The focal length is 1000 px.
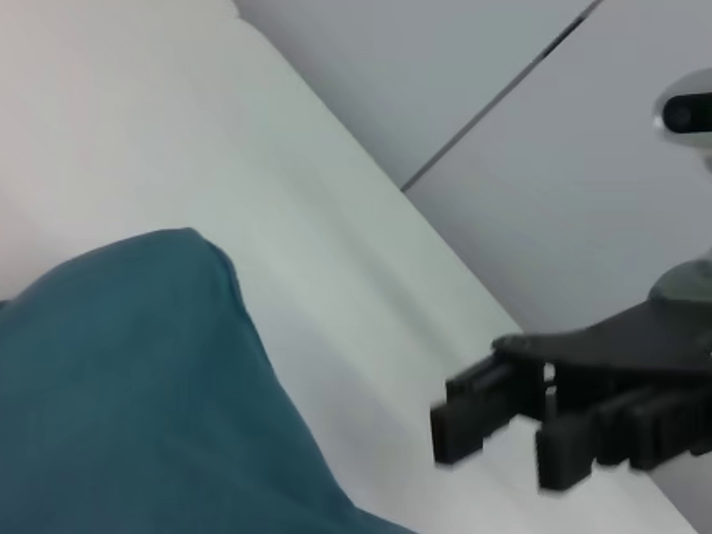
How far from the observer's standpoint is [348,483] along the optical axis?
0.439 meters

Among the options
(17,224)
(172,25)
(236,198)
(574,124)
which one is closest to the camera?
(17,224)

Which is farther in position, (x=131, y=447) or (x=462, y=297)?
(x=462, y=297)

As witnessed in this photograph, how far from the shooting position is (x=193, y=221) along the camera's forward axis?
50.8cm

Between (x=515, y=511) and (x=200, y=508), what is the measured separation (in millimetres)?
265

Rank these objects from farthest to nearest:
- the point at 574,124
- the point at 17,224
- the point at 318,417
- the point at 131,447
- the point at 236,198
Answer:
the point at 574,124
the point at 236,198
the point at 318,417
the point at 17,224
the point at 131,447

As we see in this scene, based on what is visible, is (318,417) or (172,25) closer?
(318,417)

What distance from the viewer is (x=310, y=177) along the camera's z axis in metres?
0.699

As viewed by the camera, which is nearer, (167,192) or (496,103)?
(167,192)

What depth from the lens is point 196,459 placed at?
1.145 ft

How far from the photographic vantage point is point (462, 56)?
2.784 feet

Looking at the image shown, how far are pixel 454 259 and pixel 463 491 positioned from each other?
320 millimetres

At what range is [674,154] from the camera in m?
0.800

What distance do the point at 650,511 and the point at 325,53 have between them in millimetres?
466

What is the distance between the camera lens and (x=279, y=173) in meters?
0.653

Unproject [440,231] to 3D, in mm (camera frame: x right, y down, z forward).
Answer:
(74, -31, 870)

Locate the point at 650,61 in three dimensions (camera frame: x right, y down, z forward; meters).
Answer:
(0.234, -0.164, 0.799)

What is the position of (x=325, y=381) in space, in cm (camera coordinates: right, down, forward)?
(-1.5, 5.6, 49.2)

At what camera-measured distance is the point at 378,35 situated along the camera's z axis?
87.2 centimetres

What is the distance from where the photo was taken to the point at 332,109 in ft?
2.929

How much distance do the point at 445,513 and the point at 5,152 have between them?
10.30 inches

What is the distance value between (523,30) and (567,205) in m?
0.150

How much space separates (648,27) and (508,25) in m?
0.112
